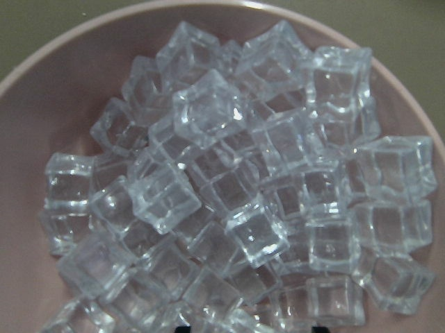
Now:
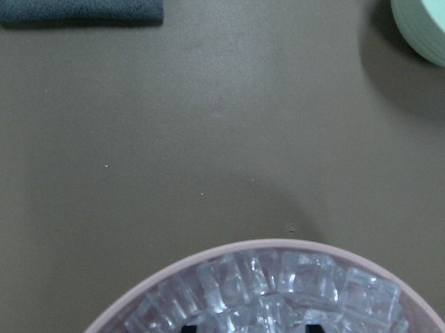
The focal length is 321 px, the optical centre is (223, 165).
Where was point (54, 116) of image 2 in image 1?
out of view
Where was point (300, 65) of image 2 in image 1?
out of view
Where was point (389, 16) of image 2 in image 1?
out of view
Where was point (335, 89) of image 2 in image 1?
out of view
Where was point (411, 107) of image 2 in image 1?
out of view
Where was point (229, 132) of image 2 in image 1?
out of view
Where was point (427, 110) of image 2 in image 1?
out of view
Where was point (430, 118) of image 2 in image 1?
out of view
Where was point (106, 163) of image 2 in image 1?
[83, 13]
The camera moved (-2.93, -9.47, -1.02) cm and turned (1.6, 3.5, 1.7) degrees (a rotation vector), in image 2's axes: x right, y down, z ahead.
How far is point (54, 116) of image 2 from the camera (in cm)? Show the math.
Same point in image 1: out of view, so can't triangulate
Estimated depth ≈ 22.8 cm
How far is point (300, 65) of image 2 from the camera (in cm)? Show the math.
Same point in image 1: out of view, so can't triangulate
Estimated depth ≈ 25.9 cm
